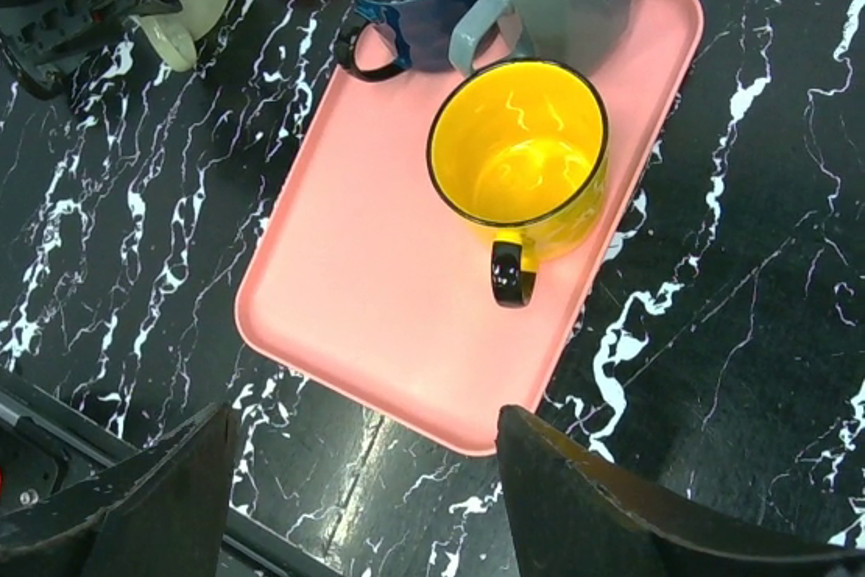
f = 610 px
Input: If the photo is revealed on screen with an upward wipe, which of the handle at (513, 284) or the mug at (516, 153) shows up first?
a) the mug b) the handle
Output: b
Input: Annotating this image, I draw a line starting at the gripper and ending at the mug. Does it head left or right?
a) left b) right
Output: b
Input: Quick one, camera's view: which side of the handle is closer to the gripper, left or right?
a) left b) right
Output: a
